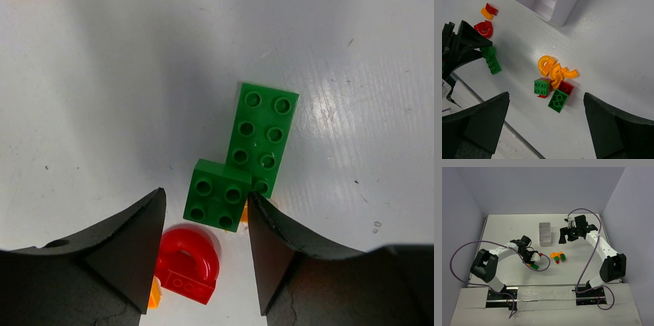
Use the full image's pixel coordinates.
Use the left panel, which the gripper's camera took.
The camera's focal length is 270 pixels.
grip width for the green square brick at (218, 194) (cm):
3
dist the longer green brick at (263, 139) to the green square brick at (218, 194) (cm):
4
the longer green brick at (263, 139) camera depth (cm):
15
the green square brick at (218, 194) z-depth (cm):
15
